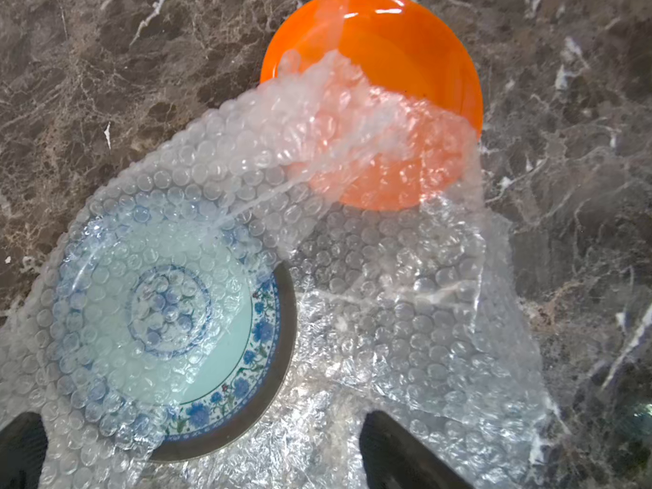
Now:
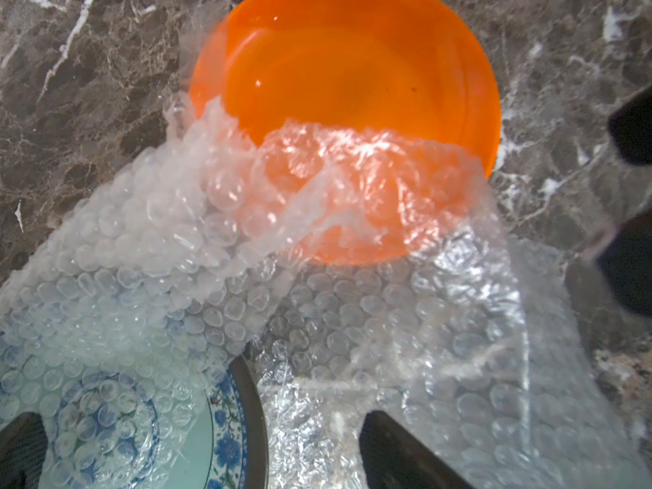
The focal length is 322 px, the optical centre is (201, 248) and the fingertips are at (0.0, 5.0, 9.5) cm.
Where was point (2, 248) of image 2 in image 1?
[91, 158]
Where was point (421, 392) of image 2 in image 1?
[404, 307]
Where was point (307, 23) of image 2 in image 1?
[357, 28]
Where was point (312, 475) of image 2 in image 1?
[319, 356]
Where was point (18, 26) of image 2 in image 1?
out of view
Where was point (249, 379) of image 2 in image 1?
[287, 280]
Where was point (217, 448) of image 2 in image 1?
[254, 328]
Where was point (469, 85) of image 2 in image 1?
[465, 99]
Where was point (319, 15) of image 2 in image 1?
[368, 23]
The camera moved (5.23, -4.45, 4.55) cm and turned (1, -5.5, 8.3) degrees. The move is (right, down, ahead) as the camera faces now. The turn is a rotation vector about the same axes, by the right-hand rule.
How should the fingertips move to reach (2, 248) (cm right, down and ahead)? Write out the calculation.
Match in image 1: (91, 158)
Lens distortion: small
Corrected for the turn = (91, 158) rotated by (-1, 5.5, -8.3) degrees = (114, 181)
Shift in x = 114 - 2 = 112 px
Pixels from centre = 114 - 201 = -87 px
Depth = (focal length × move right - pixels from centre × move ahead) / shift = (322 × 5.23 - (-87) × 4.55) / 112 = (1684.06 - (-395.85)) / 112 = 2079.91 / 112 = 18.6 cm
Right of the camera = (x - centre x) × depth / focal length = (2 - 201) × 18.6 / 322 = -11.5 cm
Down from the camera = (y - centre y) × depth / focal length = (248 - 248) × 18.6 / 322 = 0.0 cm
From the fingertips = (right, down, depth) - fingertips = (-11.5, 0.0, 18.6) - (0.0, 5.0, 9.5) = (-11.5, -5.0, 9.1) cm
Would the fingertips close on that exact spot? no
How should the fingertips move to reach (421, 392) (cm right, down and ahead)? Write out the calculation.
Match in image 1: (404, 307)
Lens distortion: small
Corrected for the turn = (404, 307) rotated by (-1, 5.5, -8.3) degrees = (458, 283)
Shift in y = 283 - 392 = -109 px
Pixels from centre = 283 - 248 = 35 px
Depth = (focal length × move down - pixels from centre × move ahead) / shift = (322 × (-4.45) - 35 × 4.55) / (-109) = (-1432.9 - 159.25) / (-109) = -1592.15 / (-109) = 14.6 cm
Right of the camera ≈ 10.0 cm
Down from the camera ≈ 6.1 cm
From the fingertips = (right, down, depth) - fingertips = (10.0, 6.1, 14.6) - (0.0, 5.0, 9.5) = (10.0, 1.1, 5.1) cm
Would the fingertips close on that exact spot? no
